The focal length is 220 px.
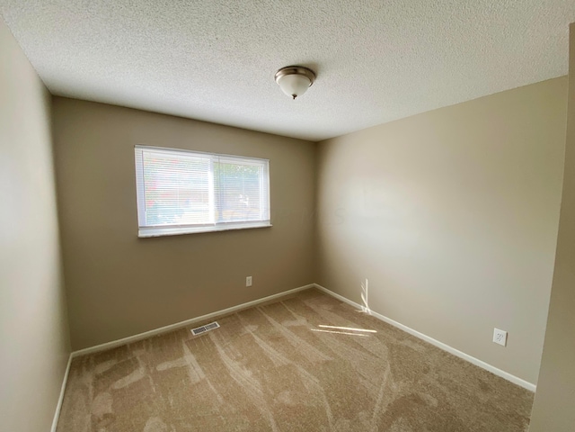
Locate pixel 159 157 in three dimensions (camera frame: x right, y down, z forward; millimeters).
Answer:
(-1318, -606, 2307)

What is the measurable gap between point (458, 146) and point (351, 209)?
4.32 ft

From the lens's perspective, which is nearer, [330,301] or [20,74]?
[20,74]

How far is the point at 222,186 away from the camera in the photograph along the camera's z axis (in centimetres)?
271

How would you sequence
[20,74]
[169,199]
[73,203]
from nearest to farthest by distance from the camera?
[20,74] < [73,203] < [169,199]

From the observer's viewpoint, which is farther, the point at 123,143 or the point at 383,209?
the point at 383,209

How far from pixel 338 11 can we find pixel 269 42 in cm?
39

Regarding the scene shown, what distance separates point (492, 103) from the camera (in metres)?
1.80

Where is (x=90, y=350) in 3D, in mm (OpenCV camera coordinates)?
(-1809, 1232, 2055)

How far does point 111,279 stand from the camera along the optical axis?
6.93 ft

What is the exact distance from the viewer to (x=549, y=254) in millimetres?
1609

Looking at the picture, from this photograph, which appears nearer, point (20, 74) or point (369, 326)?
point (20, 74)

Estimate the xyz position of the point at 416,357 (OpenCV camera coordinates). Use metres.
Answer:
(1.17, 1.28, 2.03)

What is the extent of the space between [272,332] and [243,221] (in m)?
1.34

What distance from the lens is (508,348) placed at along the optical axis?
5.89ft

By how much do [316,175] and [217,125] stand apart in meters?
1.60

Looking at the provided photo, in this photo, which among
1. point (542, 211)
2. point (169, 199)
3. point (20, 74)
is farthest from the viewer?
point (169, 199)

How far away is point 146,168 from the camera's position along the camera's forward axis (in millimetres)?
2242

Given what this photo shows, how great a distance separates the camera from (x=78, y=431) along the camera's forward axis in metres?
1.38

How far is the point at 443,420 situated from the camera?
57.2 inches

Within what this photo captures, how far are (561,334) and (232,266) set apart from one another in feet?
8.74

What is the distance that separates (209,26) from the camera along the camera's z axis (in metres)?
1.11

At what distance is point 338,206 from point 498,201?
1689 millimetres
